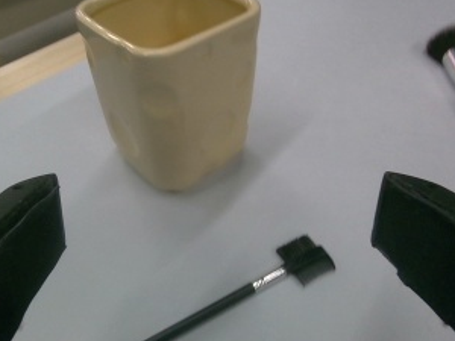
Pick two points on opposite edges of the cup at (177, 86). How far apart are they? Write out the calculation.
Physical size ≈ 9.3 cm
Endpoints: (96, 86), (252, 86)
Size in the image = 252 - 96 = 156 px
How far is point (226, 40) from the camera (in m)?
0.161
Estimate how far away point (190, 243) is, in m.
0.202
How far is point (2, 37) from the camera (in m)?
1.288
